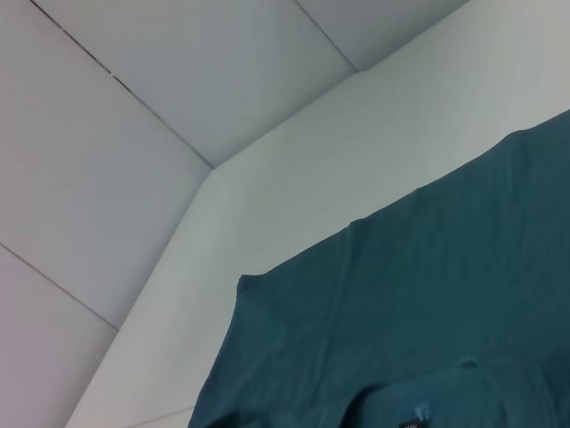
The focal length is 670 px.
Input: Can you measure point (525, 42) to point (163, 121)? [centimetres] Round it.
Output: Somewhere around 68 centimetres.
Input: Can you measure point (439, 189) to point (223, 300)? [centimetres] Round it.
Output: Somewhere around 32 centimetres.
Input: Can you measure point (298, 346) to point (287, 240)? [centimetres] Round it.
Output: Somewhere around 21 centimetres.
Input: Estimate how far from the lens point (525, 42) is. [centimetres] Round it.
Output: Its depth is about 71 centimetres.
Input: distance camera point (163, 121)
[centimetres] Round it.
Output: Close to 121 centimetres.
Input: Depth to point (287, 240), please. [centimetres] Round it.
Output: About 81 centimetres from the camera.
